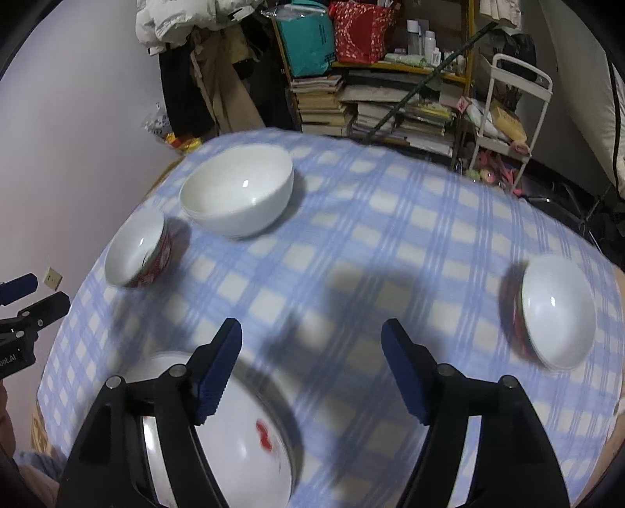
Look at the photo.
- How far off is the spot at x=450, y=284 from the spot at x=338, y=243?
Options: 0.6 inches | 2.4 inches | 1.2 inches | 4.8 inches
- 4.8 inches
- How far off is the spot at x=113, y=346 from the spot at x=239, y=215?
Options: 6.4 inches | 9.9 inches
- 9.9 inches
- How far off is the spot at x=331, y=191 from the spot at x=379, y=410?
Options: 13.8 inches | 9.6 inches
- 9.6 inches
- I'd like the distance from the camera to the spot at x=356, y=297.
Options: 4.0 inches | 8.5 inches
- 8.5 inches
